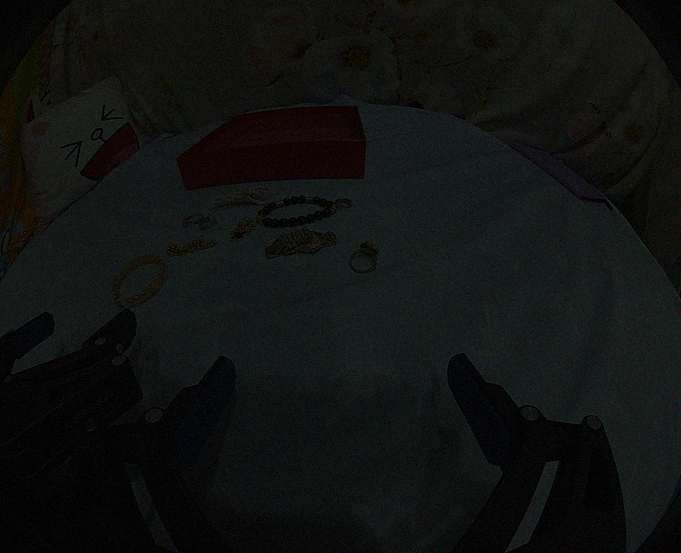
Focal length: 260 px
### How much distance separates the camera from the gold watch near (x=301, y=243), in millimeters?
200 millimeters or so.

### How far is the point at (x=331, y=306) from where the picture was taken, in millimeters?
165 millimeters.

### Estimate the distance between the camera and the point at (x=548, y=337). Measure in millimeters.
143 millimeters.

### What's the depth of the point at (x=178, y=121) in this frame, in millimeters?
Roughly 509 millimeters from the viewpoint.

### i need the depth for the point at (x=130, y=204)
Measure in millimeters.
Its depth is about 287 millimeters.

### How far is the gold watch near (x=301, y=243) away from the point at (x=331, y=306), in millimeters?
Close to 63 millimeters.

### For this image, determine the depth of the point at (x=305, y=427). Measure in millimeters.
Maybe 113 millimeters.

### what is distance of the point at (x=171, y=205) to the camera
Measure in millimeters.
The depth is 270 millimeters.

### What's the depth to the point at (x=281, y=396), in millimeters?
Roughly 124 millimeters.

